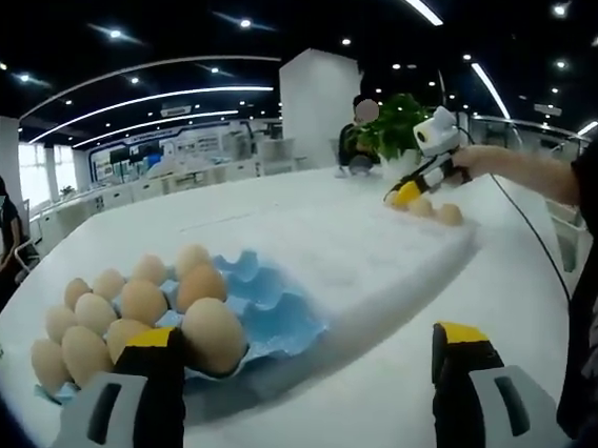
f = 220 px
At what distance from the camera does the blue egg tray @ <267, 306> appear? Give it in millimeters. 160
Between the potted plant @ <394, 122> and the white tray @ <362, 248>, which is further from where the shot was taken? potted plant
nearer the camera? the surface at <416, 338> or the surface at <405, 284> surface at <416, 338>
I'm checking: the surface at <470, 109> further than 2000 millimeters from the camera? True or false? true
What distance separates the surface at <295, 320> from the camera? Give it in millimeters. 141
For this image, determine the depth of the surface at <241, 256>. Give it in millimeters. 231
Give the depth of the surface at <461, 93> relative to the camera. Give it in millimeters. 3286
